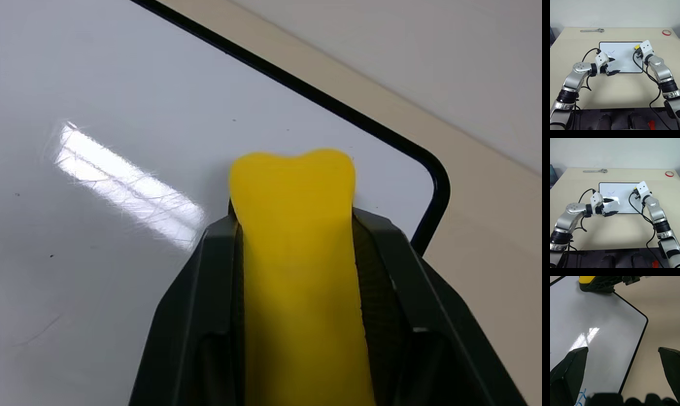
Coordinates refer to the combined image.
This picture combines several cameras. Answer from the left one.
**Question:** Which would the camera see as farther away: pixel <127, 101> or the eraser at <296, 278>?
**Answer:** pixel <127, 101>

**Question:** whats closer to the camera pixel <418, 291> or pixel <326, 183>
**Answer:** pixel <418, 291>

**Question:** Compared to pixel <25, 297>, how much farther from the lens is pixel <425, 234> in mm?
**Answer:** 23

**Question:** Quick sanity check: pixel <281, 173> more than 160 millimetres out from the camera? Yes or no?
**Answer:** no

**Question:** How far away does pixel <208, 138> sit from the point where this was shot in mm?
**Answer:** 121

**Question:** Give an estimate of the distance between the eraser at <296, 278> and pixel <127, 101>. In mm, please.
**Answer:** 77

